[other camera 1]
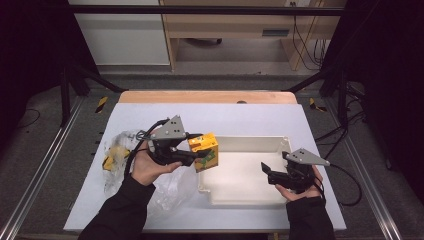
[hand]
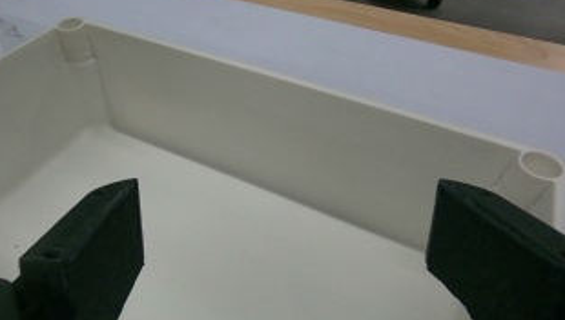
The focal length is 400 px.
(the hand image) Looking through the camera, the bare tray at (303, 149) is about 0.234 m away.
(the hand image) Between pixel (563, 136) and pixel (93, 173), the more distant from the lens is pixel (563, 136).
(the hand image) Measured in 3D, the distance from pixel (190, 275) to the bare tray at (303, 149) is 0.096 m.
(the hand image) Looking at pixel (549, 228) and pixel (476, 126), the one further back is pixel (476, 126).
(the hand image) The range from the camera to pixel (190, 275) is 0.216 m.
